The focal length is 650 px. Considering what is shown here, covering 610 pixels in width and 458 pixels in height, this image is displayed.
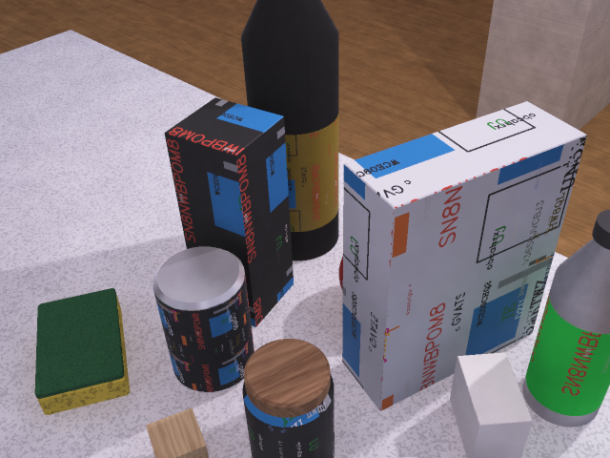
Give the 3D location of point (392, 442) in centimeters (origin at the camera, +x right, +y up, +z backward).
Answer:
(7.0, -17.1, -52.2)

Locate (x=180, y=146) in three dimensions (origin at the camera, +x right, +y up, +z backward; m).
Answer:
(-0.101, 0.067, -0.529)

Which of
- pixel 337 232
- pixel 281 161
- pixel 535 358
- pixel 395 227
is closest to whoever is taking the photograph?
pixel 395 227

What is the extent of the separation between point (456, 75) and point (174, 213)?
2.08m

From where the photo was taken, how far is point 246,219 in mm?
544

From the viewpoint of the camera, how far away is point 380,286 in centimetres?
46.5

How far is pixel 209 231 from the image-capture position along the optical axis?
574 mm

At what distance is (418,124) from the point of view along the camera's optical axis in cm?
232.5

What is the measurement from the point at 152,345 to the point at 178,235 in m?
0.16

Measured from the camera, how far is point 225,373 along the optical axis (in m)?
0.55

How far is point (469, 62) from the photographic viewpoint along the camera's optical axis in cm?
270.6

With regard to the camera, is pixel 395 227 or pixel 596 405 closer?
pixel 395 227

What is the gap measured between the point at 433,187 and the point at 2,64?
0.95 m

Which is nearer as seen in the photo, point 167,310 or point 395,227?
point 395,227

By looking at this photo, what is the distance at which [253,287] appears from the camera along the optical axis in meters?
0.59

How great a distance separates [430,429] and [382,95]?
209.4 centimetres

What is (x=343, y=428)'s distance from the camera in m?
0.53
